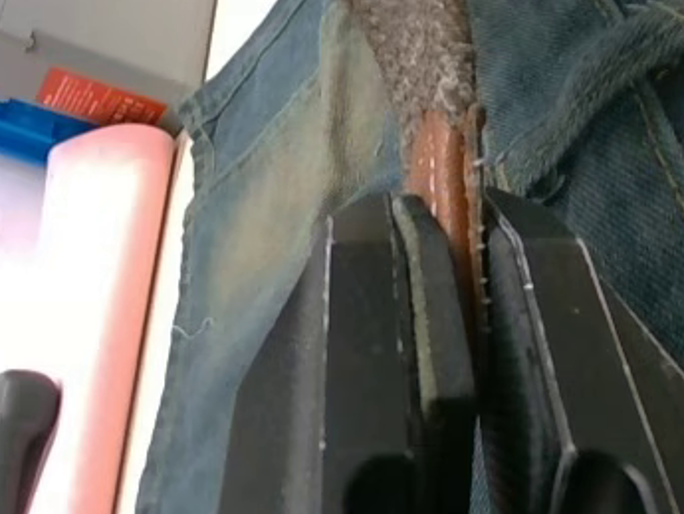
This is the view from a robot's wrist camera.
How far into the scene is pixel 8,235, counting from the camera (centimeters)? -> 57.3
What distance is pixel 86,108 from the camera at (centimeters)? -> 52.0
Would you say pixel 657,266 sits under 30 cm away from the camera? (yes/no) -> yes
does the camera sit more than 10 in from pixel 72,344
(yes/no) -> yes
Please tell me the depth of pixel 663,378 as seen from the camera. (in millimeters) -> 64
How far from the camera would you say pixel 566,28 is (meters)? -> 0.179
